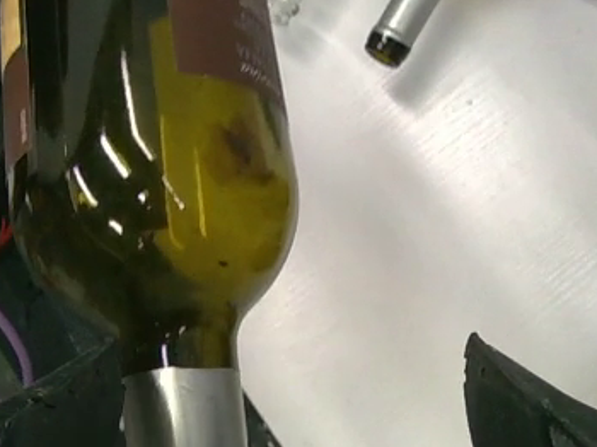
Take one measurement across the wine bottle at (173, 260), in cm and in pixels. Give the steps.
Actual size ≈ 6.3 cm
Endpoints: (32, 270), (289, 252)
Size in the image = sqrt((289 - 32)^2 + (270 - 252)^2) = 258 px
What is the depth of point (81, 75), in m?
0.149
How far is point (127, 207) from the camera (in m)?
0.146
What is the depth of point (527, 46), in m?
0.463
